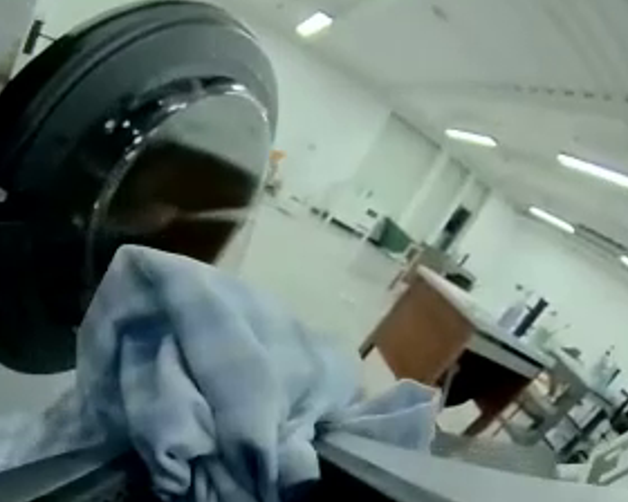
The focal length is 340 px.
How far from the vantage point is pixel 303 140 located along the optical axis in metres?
6.172

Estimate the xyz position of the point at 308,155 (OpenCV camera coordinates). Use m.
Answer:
(-0.068, -1.774, 6.306)

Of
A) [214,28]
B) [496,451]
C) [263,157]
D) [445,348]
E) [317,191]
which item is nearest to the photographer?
[214,28]

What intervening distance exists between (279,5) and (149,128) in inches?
234.70

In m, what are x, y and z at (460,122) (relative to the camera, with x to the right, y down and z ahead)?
(2.565, -2.180, 5.717)

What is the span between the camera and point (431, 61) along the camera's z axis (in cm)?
435.8

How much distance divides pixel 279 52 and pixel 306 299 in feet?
15.435

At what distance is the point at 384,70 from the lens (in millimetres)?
5465

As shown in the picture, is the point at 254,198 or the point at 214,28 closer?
the point at 214,28

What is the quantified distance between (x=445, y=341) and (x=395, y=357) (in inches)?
9.03

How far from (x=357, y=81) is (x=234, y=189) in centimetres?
642.8

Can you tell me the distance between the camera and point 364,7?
3774mm

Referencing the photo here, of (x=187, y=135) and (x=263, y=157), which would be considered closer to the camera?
(x=187, y=135)

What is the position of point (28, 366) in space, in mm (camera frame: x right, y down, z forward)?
(-293, 123, 261)

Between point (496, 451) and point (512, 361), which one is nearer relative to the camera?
point (512, 361)

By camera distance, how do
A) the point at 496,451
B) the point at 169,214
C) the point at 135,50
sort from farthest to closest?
the point at 496,451 → the point at 169,214 → the point at 135,50

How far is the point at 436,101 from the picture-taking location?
549.0 centimetres

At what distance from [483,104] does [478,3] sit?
6.698ft

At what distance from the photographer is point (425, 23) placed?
351.4cm

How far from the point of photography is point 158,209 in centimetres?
28.5

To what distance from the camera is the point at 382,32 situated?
4.221 m

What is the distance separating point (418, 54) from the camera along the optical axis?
434.9cm

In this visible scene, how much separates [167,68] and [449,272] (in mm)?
4686
